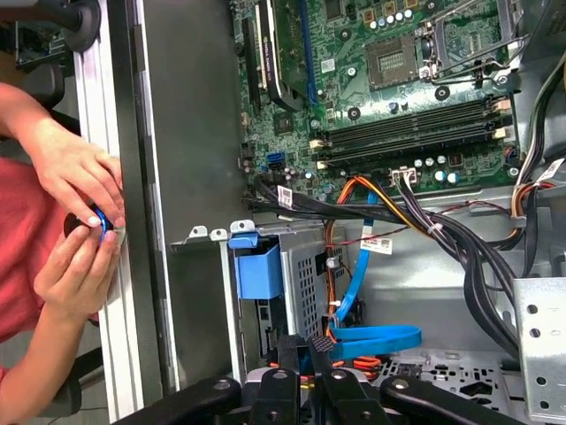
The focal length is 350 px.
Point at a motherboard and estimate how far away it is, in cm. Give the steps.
Position in the image: (376, 88)
Edge pixels: (242, 103), (512, 88)
Apparent size = sqrt((512 - 242)^2 + (103 - 88)^2) = 270 px
Physical size: about 24.6 cm
Depth = focal length * physical size / apparent size = 350 * 24.6 / 270 = 31.9 cm
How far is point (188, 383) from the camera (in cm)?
25.1
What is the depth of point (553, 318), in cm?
14.4
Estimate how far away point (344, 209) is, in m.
0.265
